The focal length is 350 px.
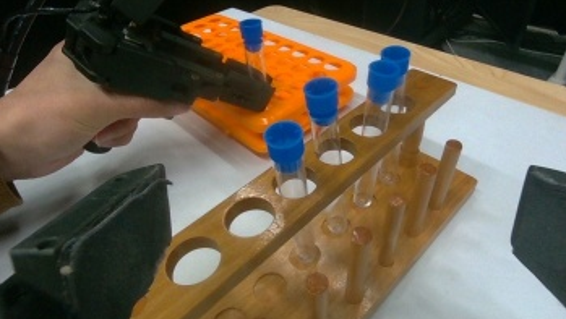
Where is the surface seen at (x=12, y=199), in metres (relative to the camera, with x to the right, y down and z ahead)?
(-0.181, 0.027, 0.246)

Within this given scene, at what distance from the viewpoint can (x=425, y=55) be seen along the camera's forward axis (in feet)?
1.569

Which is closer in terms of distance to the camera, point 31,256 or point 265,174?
point 31,256

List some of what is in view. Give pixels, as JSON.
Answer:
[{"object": "wooden rack", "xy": [318, 232]}]

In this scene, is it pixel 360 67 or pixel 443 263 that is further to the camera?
pixel 360 67

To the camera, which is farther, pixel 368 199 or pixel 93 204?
pixel 368 199

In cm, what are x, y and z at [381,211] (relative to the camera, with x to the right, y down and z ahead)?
(6.9, 3.6, 24.3)

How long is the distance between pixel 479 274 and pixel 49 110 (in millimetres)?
288

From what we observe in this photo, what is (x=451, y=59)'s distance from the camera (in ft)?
1.523

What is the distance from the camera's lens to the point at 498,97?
0.355 metres

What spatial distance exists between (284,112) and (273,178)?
123 millimetres

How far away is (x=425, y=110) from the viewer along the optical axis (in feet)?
0.689

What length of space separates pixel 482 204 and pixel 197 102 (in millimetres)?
274

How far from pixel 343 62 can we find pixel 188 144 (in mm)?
169

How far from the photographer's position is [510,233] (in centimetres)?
23.4

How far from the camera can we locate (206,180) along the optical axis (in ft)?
1.005

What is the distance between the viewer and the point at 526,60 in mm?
1612

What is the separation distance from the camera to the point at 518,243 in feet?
0.273
